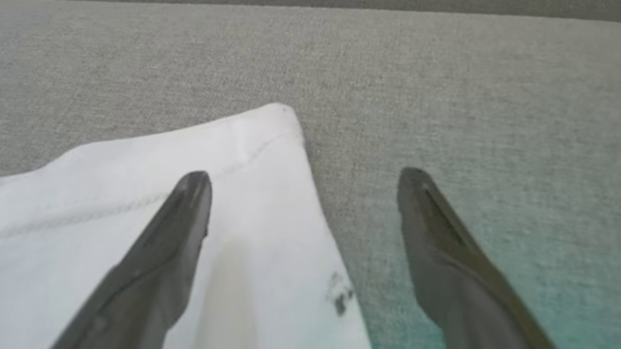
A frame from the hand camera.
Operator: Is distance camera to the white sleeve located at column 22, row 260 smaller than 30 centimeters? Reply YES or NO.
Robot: YES
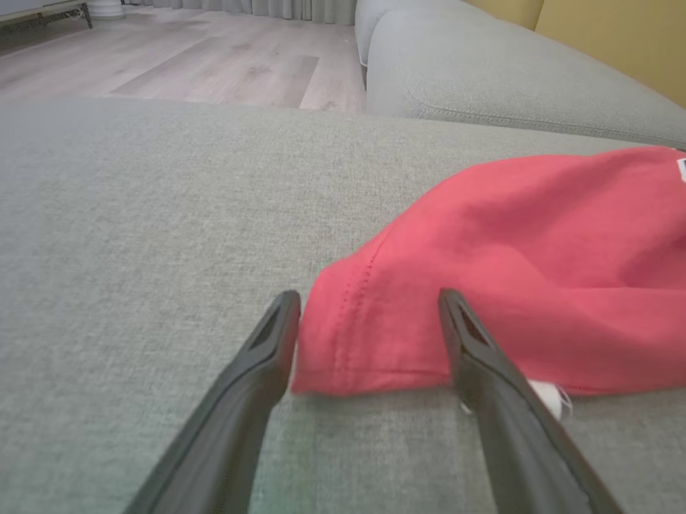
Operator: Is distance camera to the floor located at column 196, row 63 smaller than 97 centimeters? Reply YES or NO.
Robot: NO
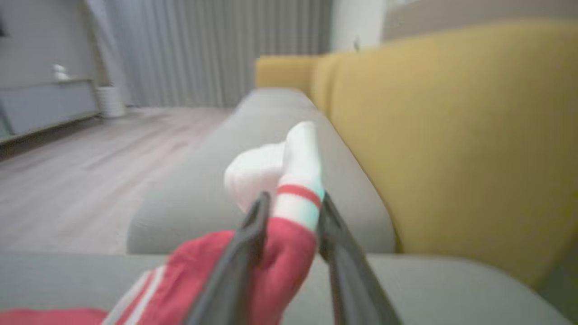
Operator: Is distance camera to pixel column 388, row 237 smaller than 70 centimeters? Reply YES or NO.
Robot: YES
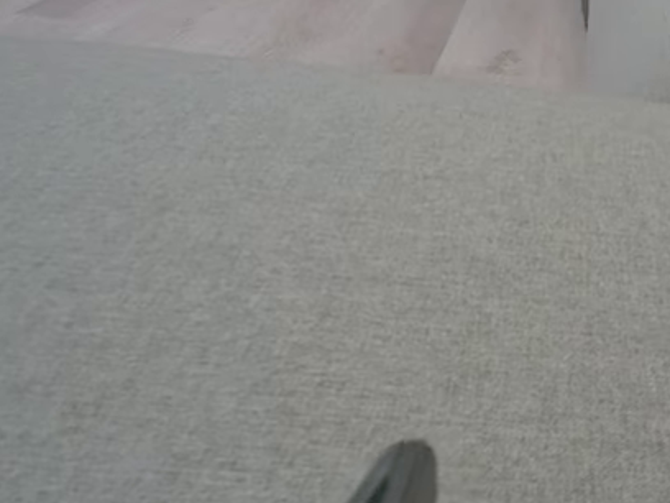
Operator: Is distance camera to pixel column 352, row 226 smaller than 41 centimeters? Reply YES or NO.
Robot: YES
